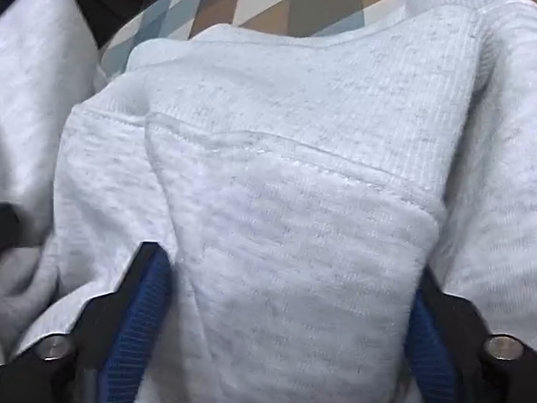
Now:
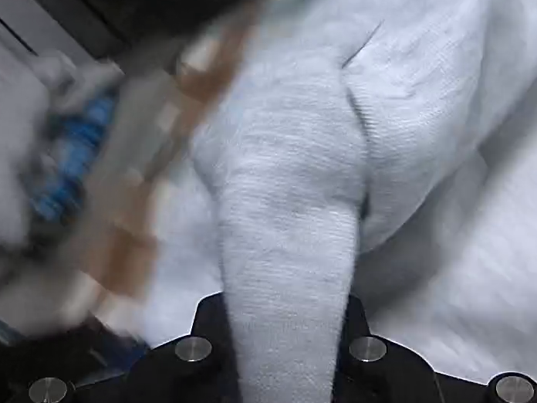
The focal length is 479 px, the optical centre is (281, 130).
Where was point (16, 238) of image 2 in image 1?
out of view
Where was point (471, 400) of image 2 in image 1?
on the gripper
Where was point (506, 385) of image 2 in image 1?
on the gripper
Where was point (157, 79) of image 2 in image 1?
hidden
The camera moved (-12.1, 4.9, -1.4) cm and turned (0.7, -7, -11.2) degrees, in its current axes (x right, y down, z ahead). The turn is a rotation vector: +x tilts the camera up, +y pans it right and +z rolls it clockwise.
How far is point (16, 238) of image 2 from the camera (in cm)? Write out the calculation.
Match in image 1: out of view, so can't triangulate
Estimated depth ≈ 35.5 cm
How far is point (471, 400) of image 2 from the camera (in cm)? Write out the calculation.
Match in image 1: it moves with the camera, so can't triangulate
Estimated depth ≈ 6.9 cm
